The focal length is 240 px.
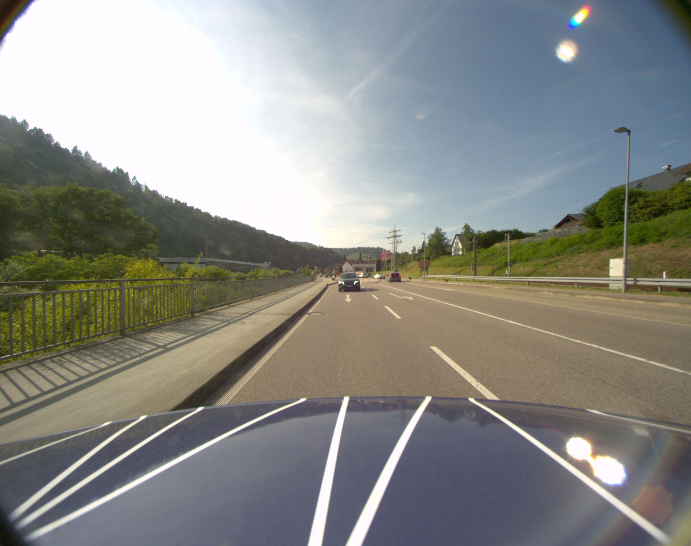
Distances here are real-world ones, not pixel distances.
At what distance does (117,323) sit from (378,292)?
53.8 ft

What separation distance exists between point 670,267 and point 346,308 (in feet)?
84.4

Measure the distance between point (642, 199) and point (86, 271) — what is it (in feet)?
239

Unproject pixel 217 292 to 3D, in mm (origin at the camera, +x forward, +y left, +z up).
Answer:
(9155, 4870, -647)

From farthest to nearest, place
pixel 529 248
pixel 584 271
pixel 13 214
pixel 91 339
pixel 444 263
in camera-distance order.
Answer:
pixel 444 263
pixel 13 214
pixel 529 248
pixel 584 271
pixel 91 339

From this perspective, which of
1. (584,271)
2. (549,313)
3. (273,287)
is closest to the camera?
(549,313)

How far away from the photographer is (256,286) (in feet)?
43.0

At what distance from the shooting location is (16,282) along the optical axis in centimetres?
2864

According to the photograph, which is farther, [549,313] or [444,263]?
[444,263]

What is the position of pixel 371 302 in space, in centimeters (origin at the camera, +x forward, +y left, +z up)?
(1322, -132, -149)

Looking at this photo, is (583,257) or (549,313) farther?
(583,257)

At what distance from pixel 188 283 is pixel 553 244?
1844 inches

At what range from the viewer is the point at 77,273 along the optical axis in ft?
121

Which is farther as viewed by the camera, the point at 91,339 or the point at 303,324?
the point at 303,324

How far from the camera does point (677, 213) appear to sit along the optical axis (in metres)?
23.7

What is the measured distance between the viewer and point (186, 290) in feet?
24.1

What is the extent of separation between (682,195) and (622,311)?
1120 inches

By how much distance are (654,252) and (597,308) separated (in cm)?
2000

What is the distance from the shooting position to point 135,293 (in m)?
6.56

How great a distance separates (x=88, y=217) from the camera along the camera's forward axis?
219 ft

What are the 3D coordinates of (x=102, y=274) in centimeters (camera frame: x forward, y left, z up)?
(3820, 3850, 25)

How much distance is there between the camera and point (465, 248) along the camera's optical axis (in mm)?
78354

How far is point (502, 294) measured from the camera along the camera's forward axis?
15412mm
